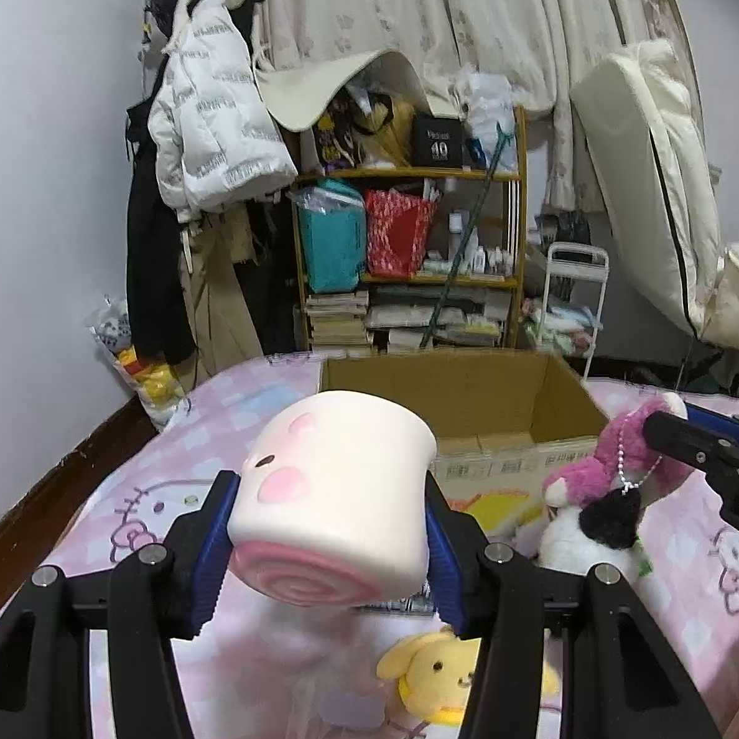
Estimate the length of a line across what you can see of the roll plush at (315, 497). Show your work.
True size ≈ 4.9 cm
Edges: (237, 491), (423, 506)
Size in pixels = √((423 − 237)² + (506 − 491)²) = 187 px
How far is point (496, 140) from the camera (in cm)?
84.4
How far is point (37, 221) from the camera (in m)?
0.782
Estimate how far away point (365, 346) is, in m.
1.214
